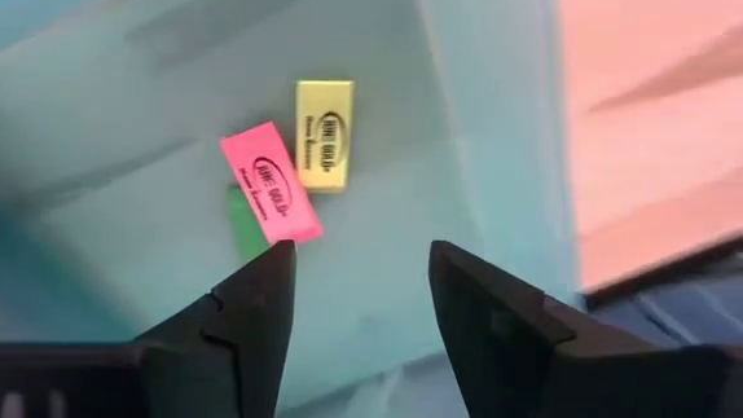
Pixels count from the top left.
**Question:** Hey, the gripper's getting a bit close to the yellow eraser at (x=324, y=133) — which way should it scoot sideways to back off?
**Answer:** right

**Question:** Does a leftward translation of the gripper move it toward the pink eraser at (x=271, y=184)?
**Answer:** yes

